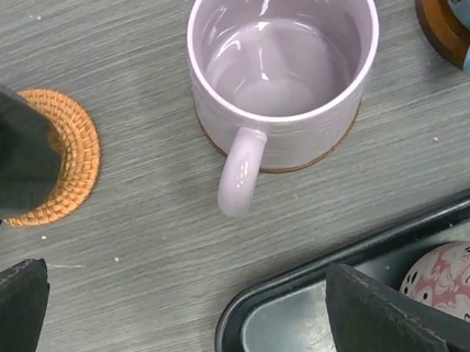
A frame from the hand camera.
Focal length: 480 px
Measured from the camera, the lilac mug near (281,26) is 0.304 meters away.
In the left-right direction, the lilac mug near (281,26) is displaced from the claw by 0.059 meters right.
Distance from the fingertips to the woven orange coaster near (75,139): 0.210 meters.
